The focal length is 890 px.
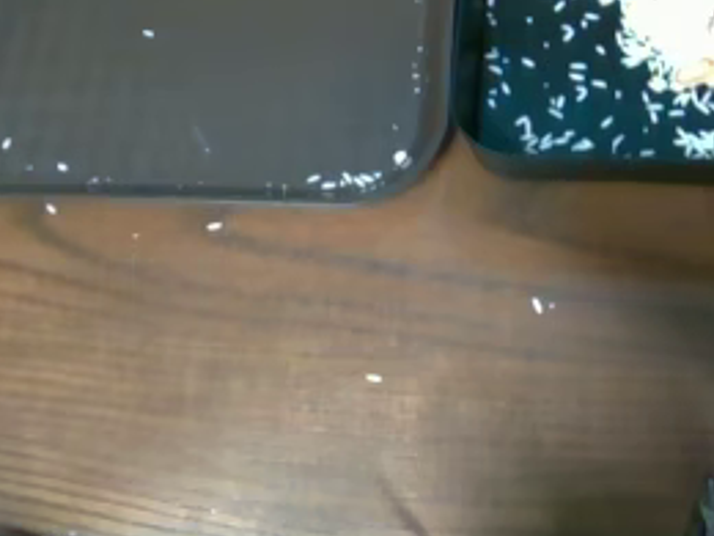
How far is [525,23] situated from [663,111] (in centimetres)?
7.3

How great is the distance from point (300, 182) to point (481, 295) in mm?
97

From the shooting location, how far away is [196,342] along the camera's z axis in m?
0.402

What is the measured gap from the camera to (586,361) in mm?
375

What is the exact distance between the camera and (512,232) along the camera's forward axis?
15.51 inches

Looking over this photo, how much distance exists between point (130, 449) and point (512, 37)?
255 millimetres

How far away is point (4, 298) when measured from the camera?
42.2cm

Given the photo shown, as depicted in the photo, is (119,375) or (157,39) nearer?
(119,375)

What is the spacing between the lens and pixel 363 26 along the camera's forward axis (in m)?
0.434

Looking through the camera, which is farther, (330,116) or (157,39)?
(157,39)

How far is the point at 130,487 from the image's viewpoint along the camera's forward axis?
1.269 ft

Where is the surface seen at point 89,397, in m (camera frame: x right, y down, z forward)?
(-0.124, 0.060, 0.402)

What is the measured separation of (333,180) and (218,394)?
110 millimetres

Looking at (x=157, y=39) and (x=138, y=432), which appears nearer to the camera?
(x=138, y=432)

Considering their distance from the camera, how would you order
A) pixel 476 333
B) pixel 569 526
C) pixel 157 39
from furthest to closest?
pixel 157 39 → pixel 476 333 → pixel 569 526

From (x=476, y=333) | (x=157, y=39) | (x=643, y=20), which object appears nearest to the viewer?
(x=476, y=333)

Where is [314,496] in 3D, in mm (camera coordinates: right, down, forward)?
(-19, 94, 375)

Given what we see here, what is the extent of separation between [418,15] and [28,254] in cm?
22.4

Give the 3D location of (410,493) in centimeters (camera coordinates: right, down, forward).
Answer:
(2.0, 9.0, 37.0)

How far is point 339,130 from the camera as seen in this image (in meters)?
0.419

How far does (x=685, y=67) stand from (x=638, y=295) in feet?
0.339

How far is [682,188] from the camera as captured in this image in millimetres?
388

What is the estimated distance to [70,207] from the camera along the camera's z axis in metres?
0.432
